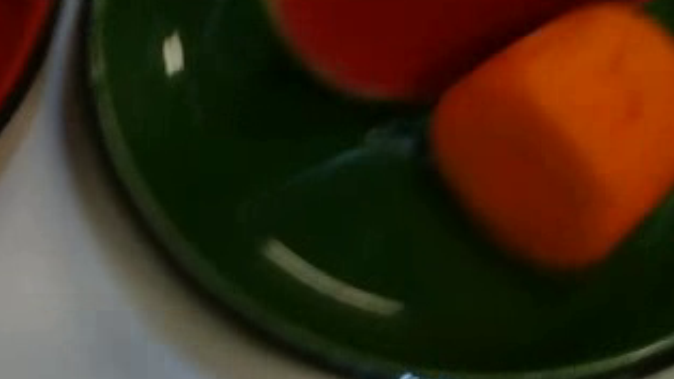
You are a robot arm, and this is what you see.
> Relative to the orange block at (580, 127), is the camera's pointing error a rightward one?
no
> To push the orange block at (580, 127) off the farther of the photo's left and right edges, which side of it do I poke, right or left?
right
